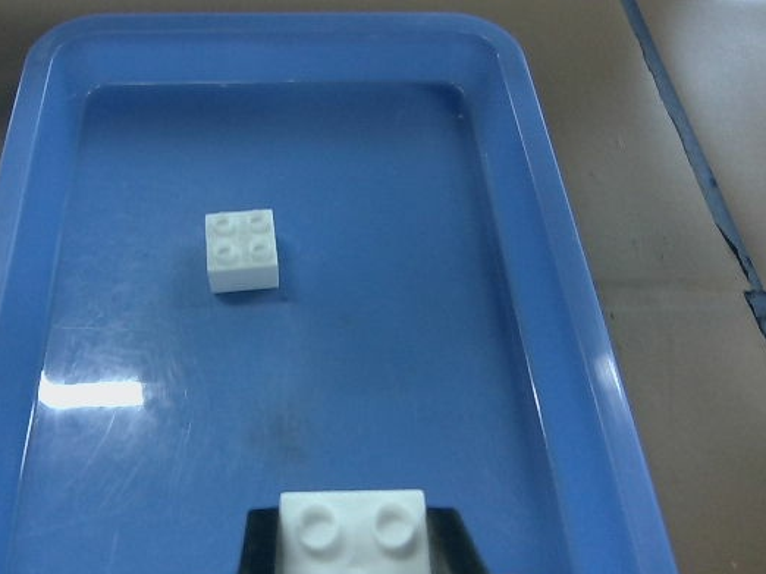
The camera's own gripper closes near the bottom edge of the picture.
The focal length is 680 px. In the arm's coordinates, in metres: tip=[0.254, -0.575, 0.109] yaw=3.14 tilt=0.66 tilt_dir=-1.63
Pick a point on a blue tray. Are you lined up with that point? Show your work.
Blue tray: pixel (128, 408)
Spot straight below the gripper: (354, 555)
Gap right in the image ≈ -0.083 m
Gap up in the image ≈ 0.083 m
Image right, in the arm's axes = (cos(yaw), sin(yaw)) = (cos(3.14), sin(3.14)) = (-1.000, 0.002)
Image up, in the arm's axes = (-sin(yaw), cos(yaw)) = (-0.002, -1.000)
Move = gap right * image right + gap up * image up = -0.083 * (-1.000, 0.002) + 0.083 * (-0.002, -1.000) = (0.083, -0.083) m
Target = tip + move = (0.254, -0.575) + (0.083, -0.083) = (0.337, -0.658) m
Length of the move = sqrt(0.083^2 + (-0.083)^2) = 0.117 m
Lined up (within 0.02 m)? 0.117 >= 0.02, so no
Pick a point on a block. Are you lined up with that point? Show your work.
Block: pixel (238, 238)
Spot straight below the gripper: (354, 555)
Gap right in the image ≈ -0.038 m
Gap up in the image ≈ 0.155 m
Image right, in the arm's axes = (cos(yaw), sin(yaw)) = (cos(3.14), sin(3.14)) = (-1.000, 0.002)
Image up, in the arm's axes = (-sin(yaw), cos(yaw)) = (-0.002, -1.000)
Move = gap right * image right + gap up * image up = -0.038 * (-1.000, 0.002) + 0.155 * (-0.002, -1.000) = (0.038, -0.155) m
Target = tip + move = (0.254, -0.575) + (0.038, -0.155) = (0.292, -0.730) m
Length of the move = sqrt(0.038^2 + (-0.155)^2) = 0.160 m
Lined up (within 0.02 m)? 0.160 >= 0.02, so no
